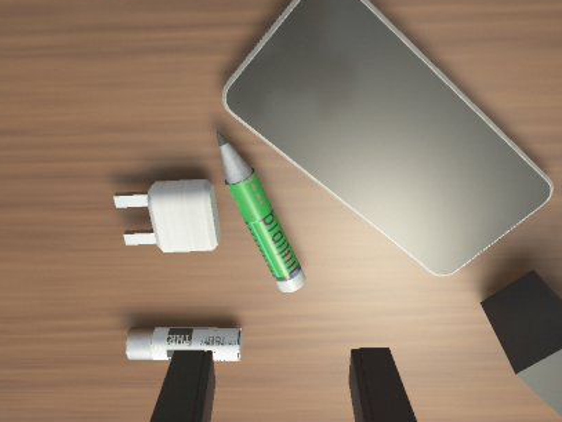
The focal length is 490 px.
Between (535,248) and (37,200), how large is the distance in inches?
10.25

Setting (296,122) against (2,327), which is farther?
(2,327)

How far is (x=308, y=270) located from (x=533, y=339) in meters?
0.12

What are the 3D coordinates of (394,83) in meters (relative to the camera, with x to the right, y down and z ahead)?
(0.049, -0.055, 0.212)

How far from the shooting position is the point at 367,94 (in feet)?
0.70

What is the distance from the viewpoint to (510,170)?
0.23m

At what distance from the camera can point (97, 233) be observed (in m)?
0.26

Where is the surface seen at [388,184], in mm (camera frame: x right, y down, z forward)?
(51, -13, 236)

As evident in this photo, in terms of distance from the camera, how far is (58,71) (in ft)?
0.72

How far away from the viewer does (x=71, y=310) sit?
0.29 meters

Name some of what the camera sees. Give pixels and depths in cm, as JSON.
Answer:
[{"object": "block", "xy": [561, 359], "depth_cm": 23.0}, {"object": "plug", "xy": [176, 215], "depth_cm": 23.6}, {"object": "marker", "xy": [260, 218], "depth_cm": 23.9}, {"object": "phone", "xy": [383, 128], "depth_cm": 22.2}, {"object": "battery", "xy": [182, 338], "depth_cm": 28.2}]

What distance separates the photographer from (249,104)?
0.22 m

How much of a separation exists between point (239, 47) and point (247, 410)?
0.23 m

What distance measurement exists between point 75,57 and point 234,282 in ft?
0.46

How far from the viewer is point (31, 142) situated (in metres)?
0.24

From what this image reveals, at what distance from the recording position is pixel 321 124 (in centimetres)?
22.2
